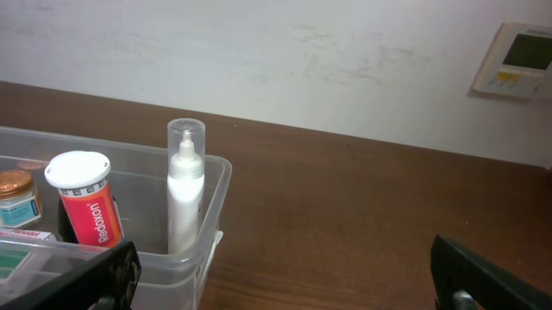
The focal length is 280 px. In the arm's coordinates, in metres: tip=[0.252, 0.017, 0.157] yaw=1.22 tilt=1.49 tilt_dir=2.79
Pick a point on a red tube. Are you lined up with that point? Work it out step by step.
Red tube: at (84, 207)
Where the gripper would land if lowered straight down: below the picture
Gap right in the picture ≈ -0.117 m
Gap up in the picture ≈ 0.073 m
Picture right, in the arm's axes = (cos(yaw), sin(yaw)) = (cos(1.22), sin(1.22)) = (0.344, 0.939)
Picture up, in the arm's axes = (-sin(yaw), cos(yaw)) = (-0.939, 0.344)
Move = gap right · picture right + gap up · picture up = -0.117 · (0.344, 0.939) + 0.073 · (-0.939, 0.344) = (-0.109, -0.085) m
New position = tip + move = (0.252, 0.017) + (-0.109, -0.085) = (0.143, -0.068) m
Length of the move = √((-0.109)² + (-0.085)²) = 0.138 m
Lined up (within 0.02 m)? 0.138 ≥ 0.02, so no
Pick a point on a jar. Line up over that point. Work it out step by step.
Jar: at (15, 194)
Where the gripper would land if lowered straight down: below the picture
Gap right in the picture ≈ -0.244 m
Gap up in the picture ≈ 0.151 m
Picture right, in the arm's axes = (cos(yaw), sin(yaw)) = (cos(1.22), sin(1.22)) = (0.344, 0.939)
Picture up, in the arm's axes = (-sin(yaw), cos(yaw)) = (-0.939, 0.344)
Move = gap right · picture right + gap up · picture up = -0.244 · (0.344, 0.939) + 0.151 · (-0.939, 0.344) = (-0.226, -0.177) m
New position = tip + move = (0.252, 0.017) + (-0.226, -0.177) = (0.026, -0.160) m
Length of the move = √((-0.226)² + (-0.177)²) = 0.287 m
Already lined up (within 0.02 m)? 0.287 ≥ 0.02, so no
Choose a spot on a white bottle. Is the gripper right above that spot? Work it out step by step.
White bottle: at (185, 194)
Where the gripper would land if lowered straight down: below the picture
Gap right in the picture ≈ -0.066 m
Gap up in the picture ≈ 0.121 m
Picture right, in the arm's axes = (cos(yaw), sin(yaw)) = (cos(1.22), sin(1.22)) = (0.344, 0.939)
Picture up, in the arm's axes = (-sin(yaw), cos(yaw)) = (-0.939, 0.344)
Move = gap right · picture right + gap up · picture up = -0.066 · (0.344, 0.939) + 0.121 · (-0.939, 0.344) = (-0.136, -0.020) m
New position = tip + move = (0.252, 0.017) + (-0.136, -0.020) = (0.116, -0.003) m
Length of the move = √((-0.136)² + (-0.020)²) = 0.137 m
Lined up (within 0.02 m)? 0.137 ≥ 0.02, so no
